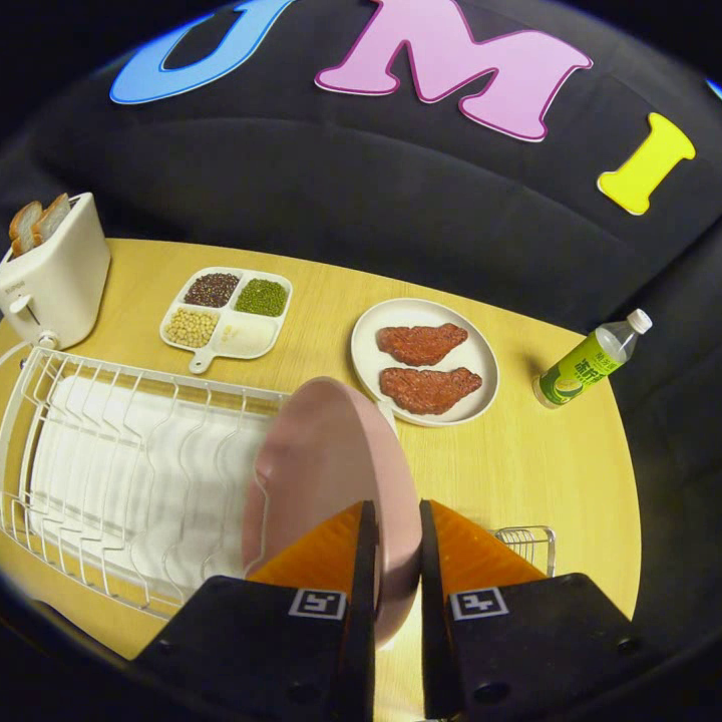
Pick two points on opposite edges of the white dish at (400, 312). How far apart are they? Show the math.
Real size ≈ 20.6 cm
Edges: (351, 338), (497, 387)
Apparent size = √((497 - 351)² + (387 - 338)²) = 154 px
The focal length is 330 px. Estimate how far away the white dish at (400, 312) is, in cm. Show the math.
Depth = focal length × real size / apparent size = 330 × 20.6 / 154 = 44.1 cm
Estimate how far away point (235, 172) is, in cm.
36.8
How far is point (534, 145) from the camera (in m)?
0.36
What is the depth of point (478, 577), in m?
0.08
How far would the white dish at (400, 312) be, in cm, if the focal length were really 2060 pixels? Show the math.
Depth = focal length × real size / apparent size = 2060 × 20.6 / 154 = 275.6 cm
